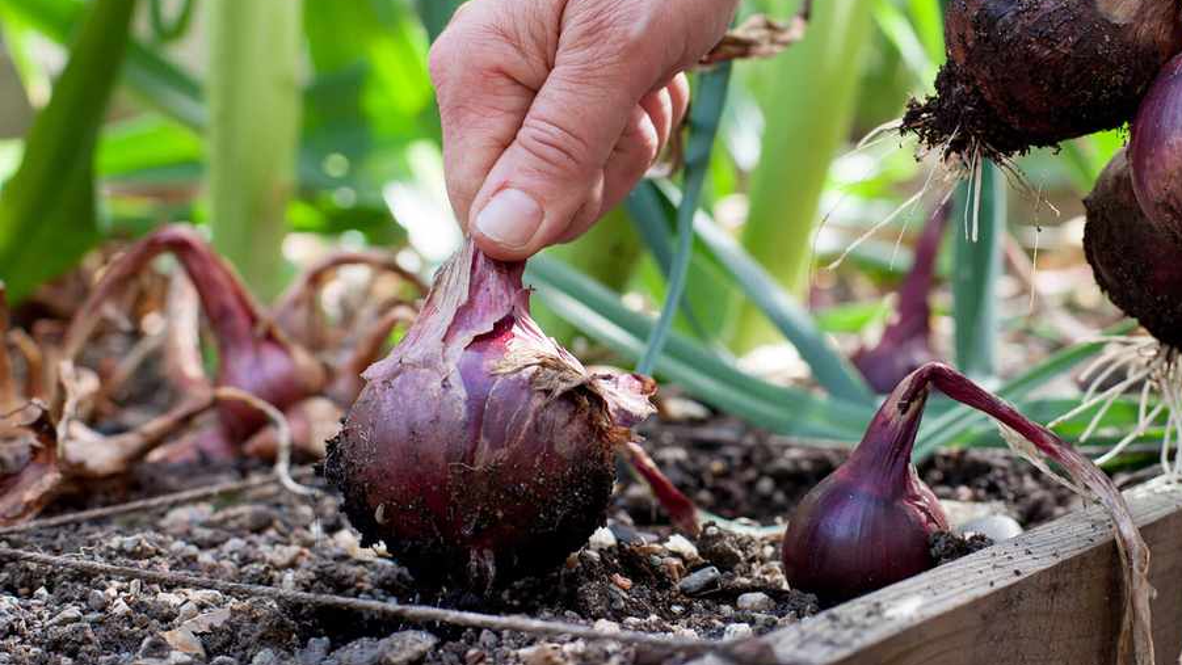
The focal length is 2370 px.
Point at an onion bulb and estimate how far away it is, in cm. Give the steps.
Position in the image: (484, 438)
Opposite edges: (442, 583), (518, 268)
Size in the image = sqrt((518 - 442)^2 + (583 - 268)^2) = 324 px
True size ≈ 9.2 cm
Distance = focal length * true size / size in the image = 2370 * 9.2 / 324 = 67.3 cm
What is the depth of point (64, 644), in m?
0.678
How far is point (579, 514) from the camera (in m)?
0.682
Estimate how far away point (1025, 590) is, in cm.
68.0
